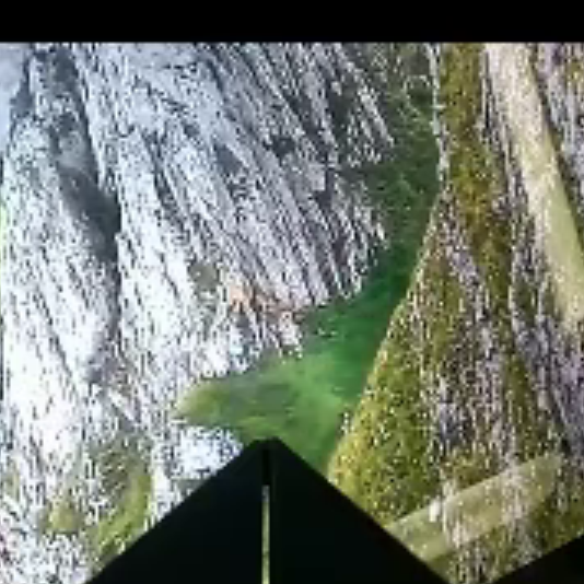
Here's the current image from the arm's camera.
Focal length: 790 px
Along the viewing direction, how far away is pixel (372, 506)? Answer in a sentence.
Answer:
Pixel (372, 506) has a depth from the camera of 46.7 centimetres.
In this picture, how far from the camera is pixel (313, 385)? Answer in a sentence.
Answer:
In this image, the depth of pixel (313, 385) is roughly 45.8 centimetres.
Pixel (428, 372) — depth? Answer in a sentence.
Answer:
The distance between the lens and pixel (428, 372) is 49.1 centimetres.
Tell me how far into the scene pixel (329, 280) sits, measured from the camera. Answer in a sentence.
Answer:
From the look of it, pixel (329, 280) is 46.8 centimetres from the camera.
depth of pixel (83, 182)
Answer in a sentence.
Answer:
In camera coordinates, pixel (83, 182) has a depth of 41.7 centimetres.
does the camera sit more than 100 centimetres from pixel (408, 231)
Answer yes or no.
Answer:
no
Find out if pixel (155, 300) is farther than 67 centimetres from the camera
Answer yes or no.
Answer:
no
